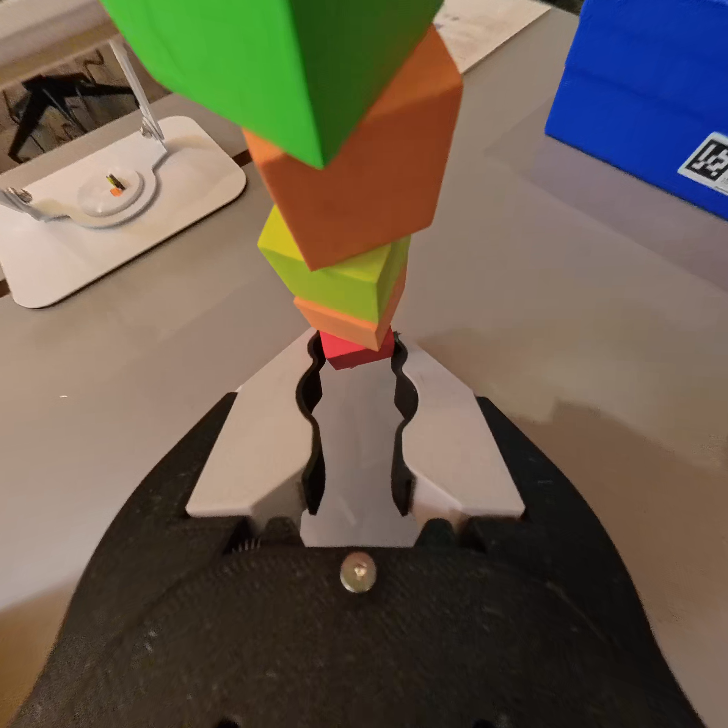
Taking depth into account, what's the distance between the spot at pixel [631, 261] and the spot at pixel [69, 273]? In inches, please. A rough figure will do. ~18 in
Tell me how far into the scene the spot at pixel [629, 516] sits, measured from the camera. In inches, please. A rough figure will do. ~7 in
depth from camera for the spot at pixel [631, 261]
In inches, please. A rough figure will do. ~9 in
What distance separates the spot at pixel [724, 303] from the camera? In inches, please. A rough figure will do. ~8 in
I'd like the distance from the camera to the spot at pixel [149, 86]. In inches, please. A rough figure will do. ~66 in
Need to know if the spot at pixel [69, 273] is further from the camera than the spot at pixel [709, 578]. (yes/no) Yes
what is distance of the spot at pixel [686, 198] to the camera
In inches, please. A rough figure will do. ~10 in
